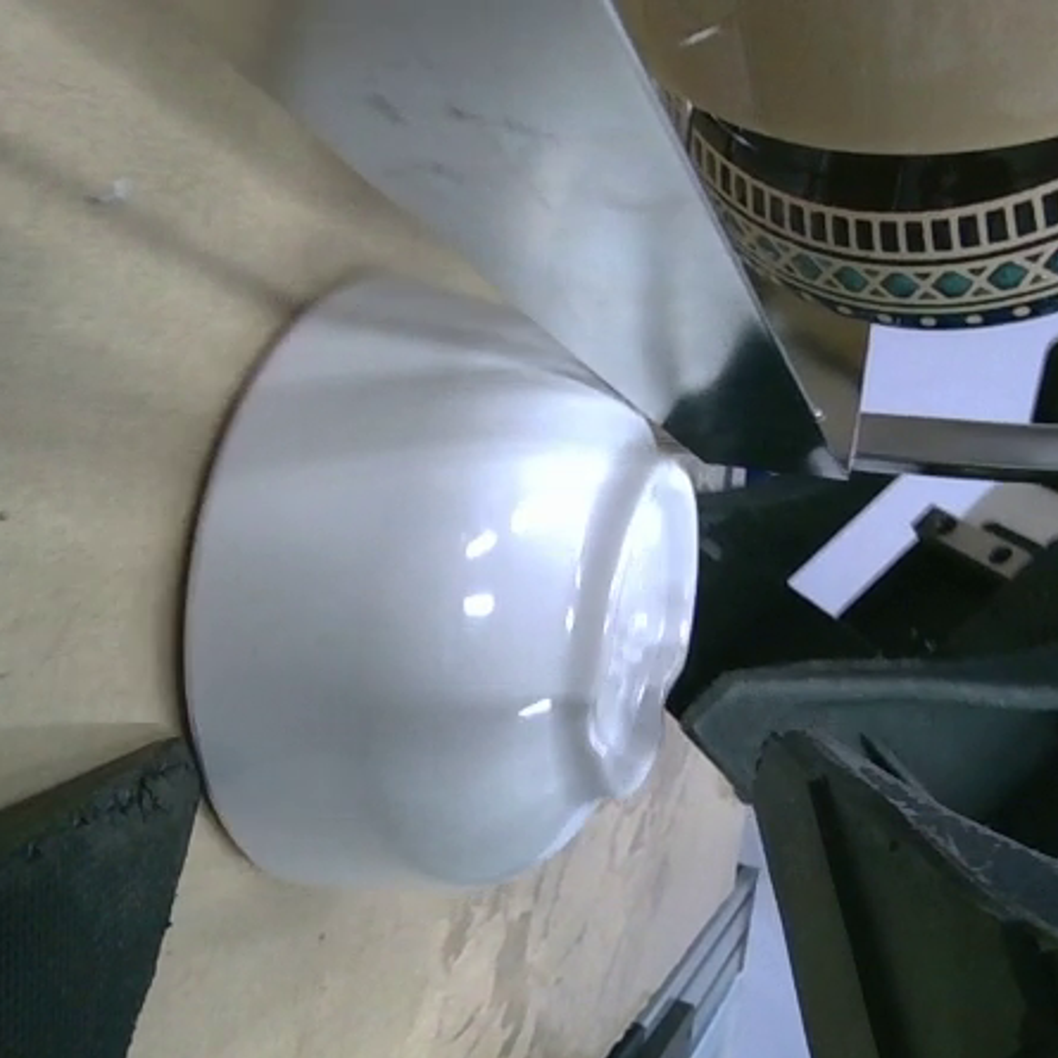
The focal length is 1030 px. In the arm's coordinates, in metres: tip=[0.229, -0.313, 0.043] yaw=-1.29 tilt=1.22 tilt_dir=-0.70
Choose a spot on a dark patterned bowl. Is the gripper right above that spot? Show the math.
Dark patterned bowl: at (992, 236)
Going straight down, the gripper lands at: (489, 753)
Error right in the image ~ 0.050 m
Error up in the image ~ 0.072 m
Image right, in the arm's axes = (cos(yaw), sin(yaw)) = (cos(-1.29), sin(-1.29)) = (0.277, -0.961)
Image up, in the arm's axes = (-sin(yaw), cos(yaw)) = (0.961, 0.277)
Move = error right * image right + error up * image up = 0.050 * (0.277, -0.961) + 0.072 * (0.961, 0.277) = (0.083, -0.028) m
New position = tip + move = (0.229, -0.313) + (0.083, -0.028) = (0.312, -0.341) m
Distance to move = sqrt(0.083**2 + (-0.028)**2) = 0.088 m
Lined up (within 0.02 m)? 0.088 >= 0.02, so no
